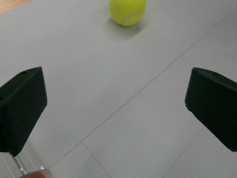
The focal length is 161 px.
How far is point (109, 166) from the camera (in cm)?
18.2
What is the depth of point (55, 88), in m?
0.23
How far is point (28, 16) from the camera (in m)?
0.31
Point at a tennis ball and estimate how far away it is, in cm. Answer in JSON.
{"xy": [127, 11], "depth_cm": 26.4}
